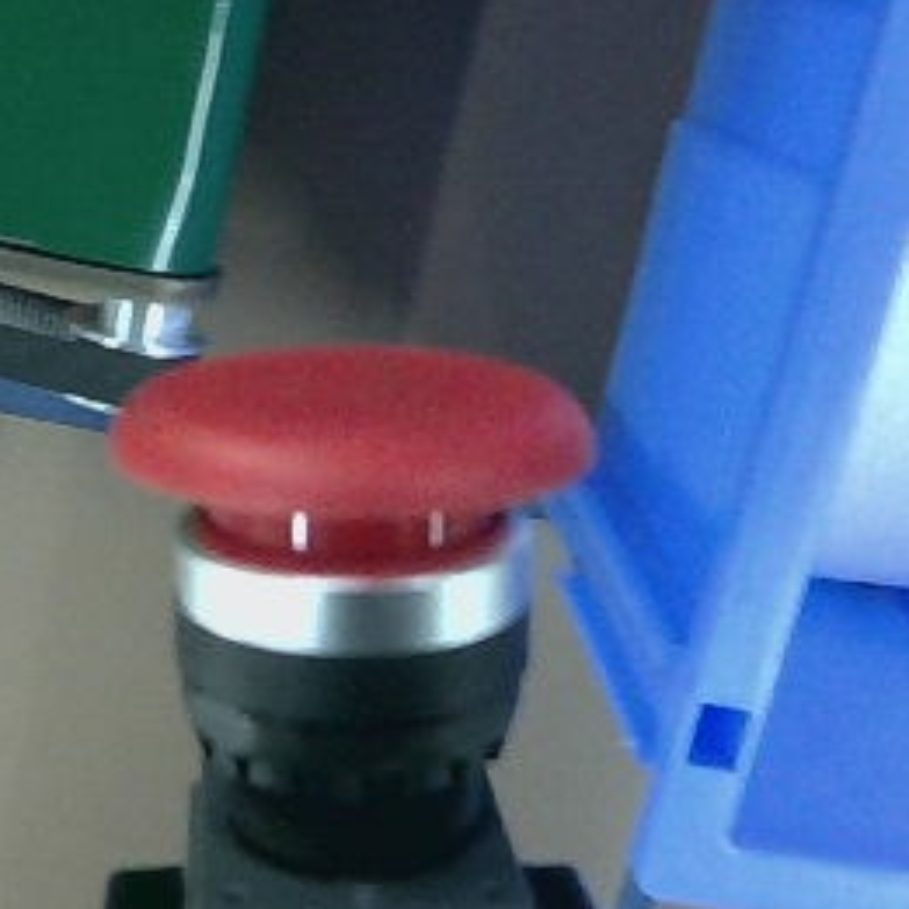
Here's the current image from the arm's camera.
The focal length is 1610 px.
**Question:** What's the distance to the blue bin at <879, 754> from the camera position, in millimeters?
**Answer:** Measured from the camera, the blue bin at <879, 754> is 291 mm away.

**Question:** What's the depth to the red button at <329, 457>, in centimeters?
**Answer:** The distance between the lens and the red button at <329, 457> is 13.3 cm.

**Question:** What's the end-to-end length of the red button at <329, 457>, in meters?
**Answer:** Measured along its longest side, the red button at <329, 457> is about 0.041 m.

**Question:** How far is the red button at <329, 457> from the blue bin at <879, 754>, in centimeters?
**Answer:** A string stretched from the red button at <329, 457> to the blue bin at <879, 754> would measure 20.1 cm.

